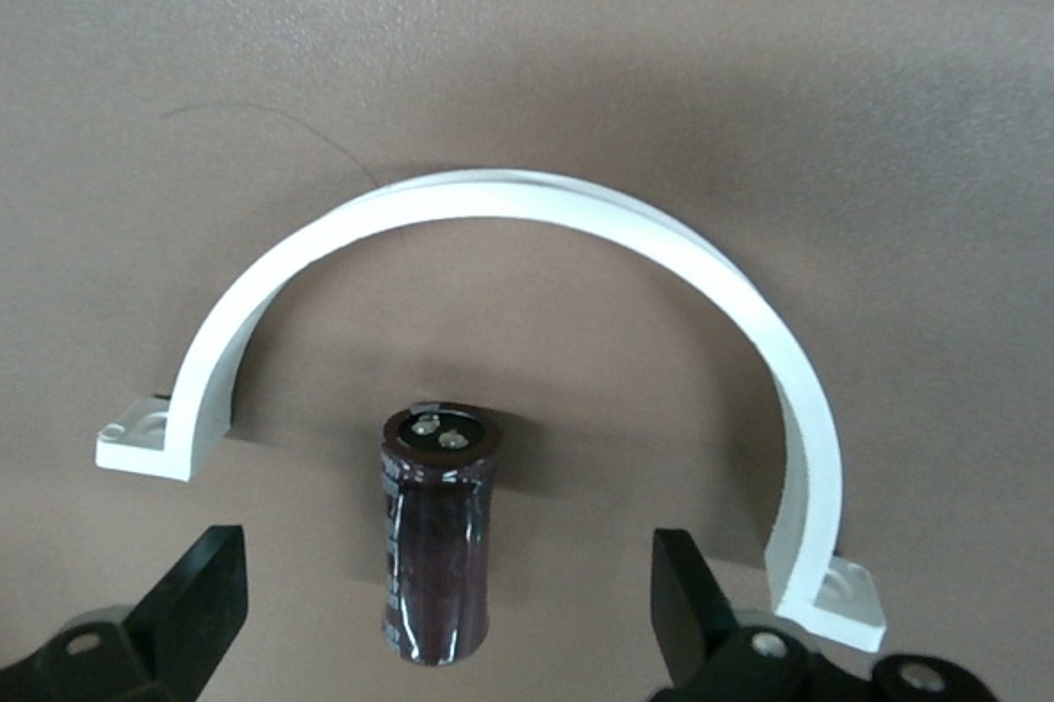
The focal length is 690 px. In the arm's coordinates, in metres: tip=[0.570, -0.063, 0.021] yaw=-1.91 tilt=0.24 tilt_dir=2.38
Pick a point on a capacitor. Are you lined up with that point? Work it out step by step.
Capacitor: at (438, 531)
Going straight down, the gripper lands at: (450, 558)
Offset right in the image ~ -0.003 m
Offset up in the image ~ 0.008 m
Image right, in the arm's axes = (cos(yaw), sin(yaw)) = (cos(-1.91), sin(-1.91)) = (-0.333, -0.943)
Image up, in the arm's axes = (-sin(yaw), cos(yaw)) = (0.943, -0.333)
Move = offset right * image right + offset up * image up = -0.003 * (-0.333, -0.943) + 0.008 * (0.943, -0.333) = (0.009, 0.000) m
New position = tip + move = (0.570, -0.063) + (0.009, 0.000) = (0.579, -0.063) m
Distance to move = sqrt(0.009**2 + 0.000**2) = 0.009 m
Lined up (within 0.02 m)? 0.009 < 0.02, so yes
